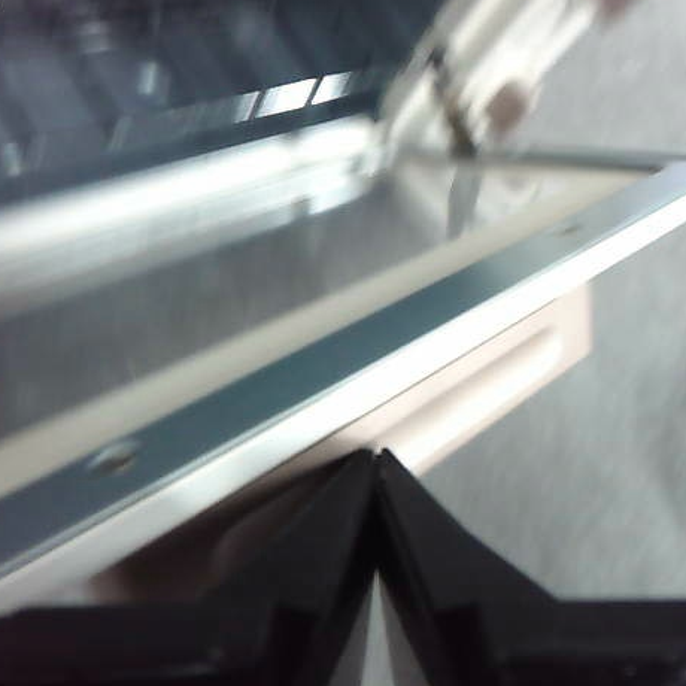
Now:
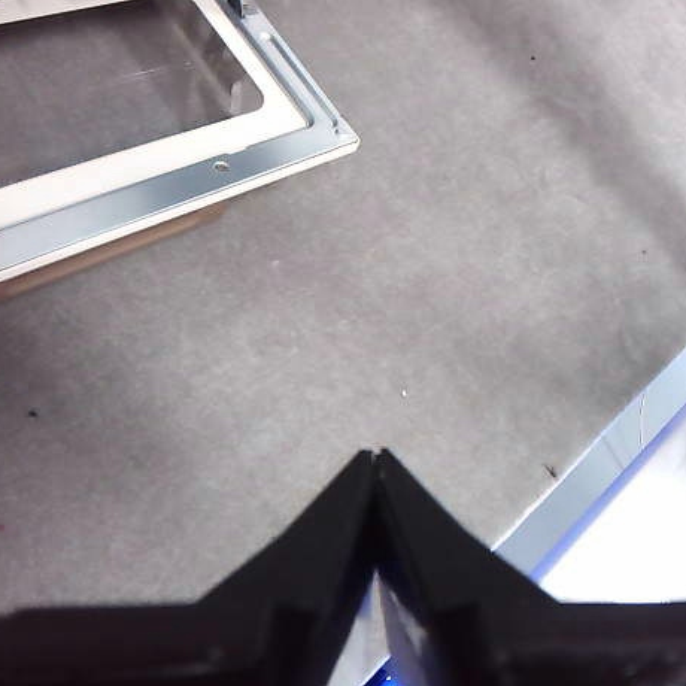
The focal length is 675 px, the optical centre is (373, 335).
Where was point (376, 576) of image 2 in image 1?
on the gripper
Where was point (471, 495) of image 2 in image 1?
out of view
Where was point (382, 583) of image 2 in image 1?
on the gripper
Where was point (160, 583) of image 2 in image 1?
out of view
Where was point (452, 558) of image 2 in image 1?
on the gripper
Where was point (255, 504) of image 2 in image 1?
out of view
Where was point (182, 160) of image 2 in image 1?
hidden
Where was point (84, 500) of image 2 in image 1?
out of view
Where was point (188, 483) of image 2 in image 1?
out of view
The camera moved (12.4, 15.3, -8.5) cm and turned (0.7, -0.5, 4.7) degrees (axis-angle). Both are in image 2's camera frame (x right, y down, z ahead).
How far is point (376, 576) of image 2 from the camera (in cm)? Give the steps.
Match in image 1: it moves with the camera, so can't triangulate
Estimated depth ≈ 12.0 cm
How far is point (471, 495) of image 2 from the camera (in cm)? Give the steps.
Match in image 1: out of view, so can't triangulate
Estimated depth ≈ 36.8 cm
